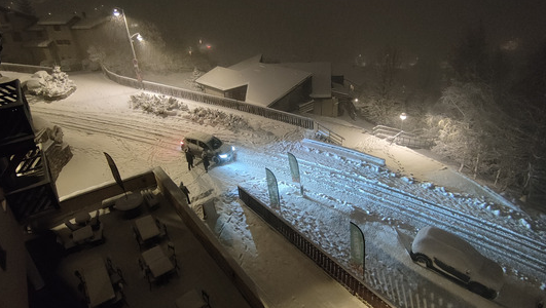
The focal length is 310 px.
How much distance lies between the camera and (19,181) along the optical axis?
8755mm

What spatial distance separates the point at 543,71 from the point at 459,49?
16.2 meters

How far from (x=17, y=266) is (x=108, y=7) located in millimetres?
64174

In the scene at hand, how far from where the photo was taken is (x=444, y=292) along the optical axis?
1183cm

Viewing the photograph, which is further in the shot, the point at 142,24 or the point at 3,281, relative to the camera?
the point at 142,24

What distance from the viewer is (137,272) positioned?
27.2ft

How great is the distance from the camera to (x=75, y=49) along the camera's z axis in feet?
138

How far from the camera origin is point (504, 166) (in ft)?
76.2

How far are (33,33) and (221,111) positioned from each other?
30951 millimetres

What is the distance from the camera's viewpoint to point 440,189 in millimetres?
18742

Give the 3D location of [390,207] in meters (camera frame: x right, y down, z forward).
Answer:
(6.39, 2.93, 16.67)

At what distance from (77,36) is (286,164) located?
125ft

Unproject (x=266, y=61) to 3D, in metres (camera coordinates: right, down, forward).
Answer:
(-0.99, -15.64, 52.13)

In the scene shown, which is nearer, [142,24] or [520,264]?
[520,264]

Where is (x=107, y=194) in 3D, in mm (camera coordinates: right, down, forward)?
(-5915, 1454, 11301)

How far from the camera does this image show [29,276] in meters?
7.61

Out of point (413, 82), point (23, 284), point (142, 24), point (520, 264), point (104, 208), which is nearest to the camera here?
point (23, 284)

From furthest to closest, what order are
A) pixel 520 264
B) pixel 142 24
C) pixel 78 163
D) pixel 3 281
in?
pixel 142 24
pixel 78 163
pixel 520 264
pixel 3 281

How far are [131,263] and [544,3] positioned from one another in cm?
6663

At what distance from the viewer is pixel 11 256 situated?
656 centimetres

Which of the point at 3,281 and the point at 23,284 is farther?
the point at 23,284

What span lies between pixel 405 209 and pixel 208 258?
1207cm

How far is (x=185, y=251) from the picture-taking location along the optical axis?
28.8 feet
